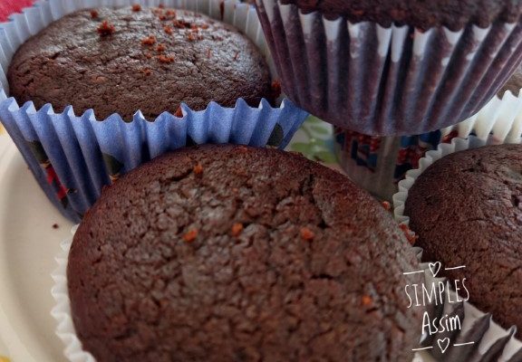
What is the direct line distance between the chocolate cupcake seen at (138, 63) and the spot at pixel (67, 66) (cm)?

Roughly 1.7 cm.

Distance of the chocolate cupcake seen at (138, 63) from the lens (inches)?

Roughly 7.9 in.

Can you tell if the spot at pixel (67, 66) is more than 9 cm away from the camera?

Yep.

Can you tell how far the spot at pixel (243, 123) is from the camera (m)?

Roughly 0.195 m.

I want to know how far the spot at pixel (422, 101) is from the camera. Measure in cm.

Roughly 17.6 cm.

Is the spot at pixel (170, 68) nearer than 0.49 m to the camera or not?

Yep.

